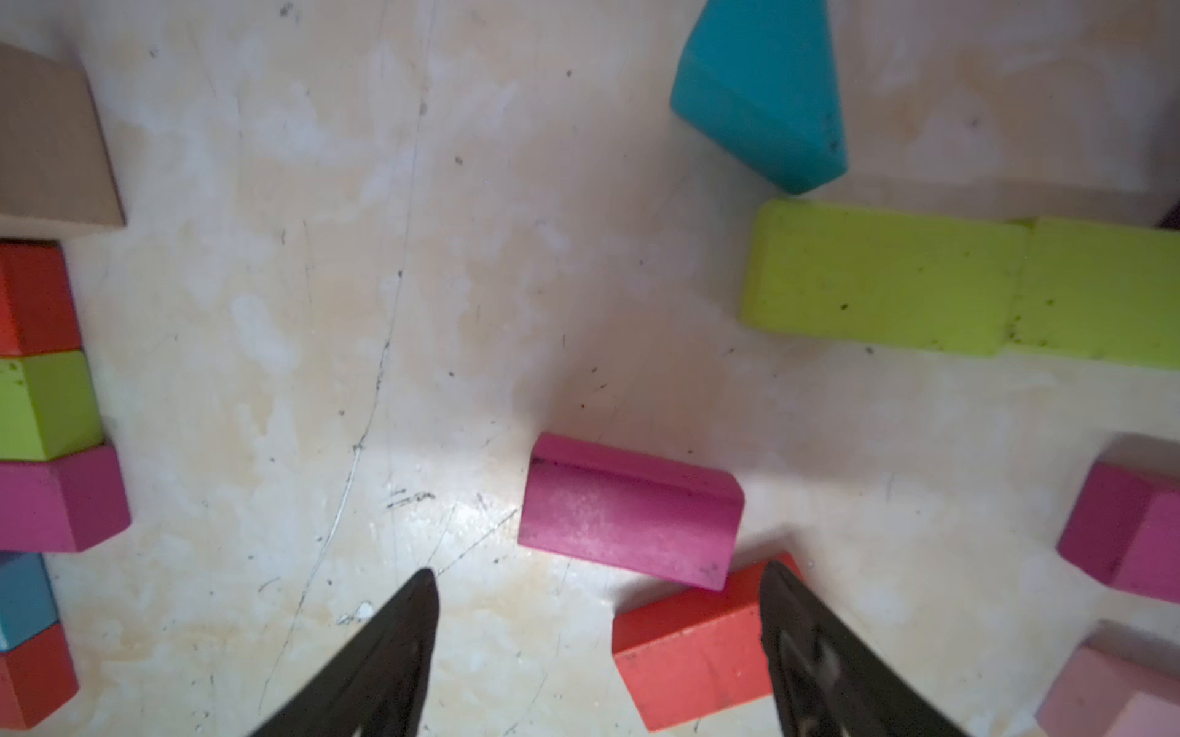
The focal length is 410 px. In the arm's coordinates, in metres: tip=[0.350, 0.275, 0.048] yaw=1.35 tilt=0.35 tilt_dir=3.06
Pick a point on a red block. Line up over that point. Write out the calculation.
Red block: at (690, 658)
Where the gripper would land: (598, 546)
Gap right in the picture ≈ 0.027 m
Gap up in the picture ≈ -0.033 m
Picture right, in the arm's axes = (cos(yaw), sin(yaw)) = (cos(1.35), sin(1.35)) = (0.219, 0.976)
Picture up, in the arm's axes = (-sin(yaw), cos(yaw)) = (-0.976, 0.219)
Move = gap right × picture right + gap up × picture up = 0.027 × (0.219, 0.976) + (-0.033) × (-0.976, 0.219) = (0.038, 0.019) m
Target = tip + move = (0.350, 0.275) + (0.038, 0.019) = (0.388, 0.294) m
Length of the move = √(0.038² + 0.019²) = 0.042 m
Lined up to begin with (within 0.02 m)? 0.042 ≥ 0.02, so no
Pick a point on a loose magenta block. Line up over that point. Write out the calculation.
Loose magenta block: at (629, 510)
Where the gripper would land: (598, 546)
Gap right in the picture ≈ 0.008 m
Gap up in the picture ≈ 0.011 m
Picture right, in the arm's axes = (cos(yaw), sin(yaw)) = (cos(1.35), sin(1.35)) = (0.219, 0.976)
Picture up, in the arm's axes = (-sin(yaw), cos(yaw)) = (-0.976, 0.219)
Move = gap right × picture right + gap up × picture up = 0.008 × (0.219, 0.976) + 0.011 × (-0.976, 0.219) = (-0.009, 0.010) m
Target = tip + move = (0.350, 0.275) + (-0.009, 0.010) = (0.341, 0.285) m
Length of the move = √((-0.009)² + 0.010²) = 0.013 m
Lined up to begin with (within 0.02 m)? 0.013 < 0.02, so yes
